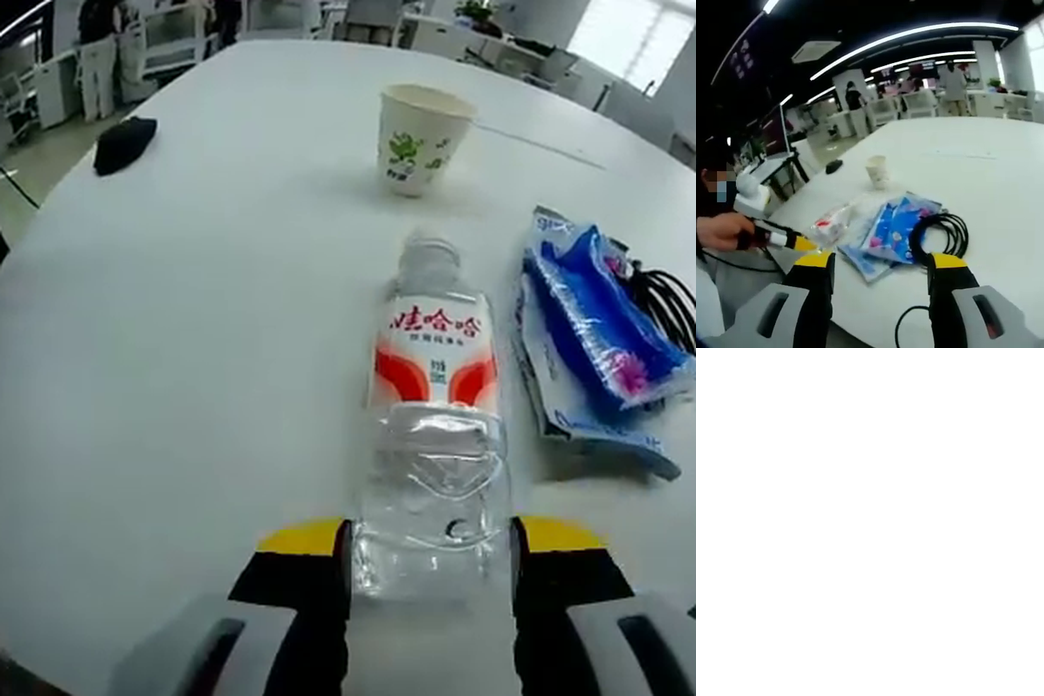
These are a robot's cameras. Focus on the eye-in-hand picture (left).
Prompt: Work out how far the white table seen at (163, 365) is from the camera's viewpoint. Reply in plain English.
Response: Looking through the camera, the white table seen at (163, 365) is about 177 millimetres away.

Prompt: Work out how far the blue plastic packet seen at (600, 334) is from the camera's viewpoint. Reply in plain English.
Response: Looking through the camera, the blue plastic packet seen at (600, 334) is about 178 millimetres away.

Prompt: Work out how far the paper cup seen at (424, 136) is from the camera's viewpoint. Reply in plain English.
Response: Looking through the camera, the paper cup seen at (424, 136) is about 224 millimetres away.

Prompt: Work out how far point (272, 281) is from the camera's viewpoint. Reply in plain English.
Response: Looking through the camera, point (272, 281) is about 212 millimetres away.

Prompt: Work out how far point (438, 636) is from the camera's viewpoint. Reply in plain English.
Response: Looking through the camera, point (438, 636) is about 115 millimetres away.

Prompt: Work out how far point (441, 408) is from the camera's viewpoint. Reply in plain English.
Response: Looking through the camera, point (441, 408) is about 112 millimetres away.

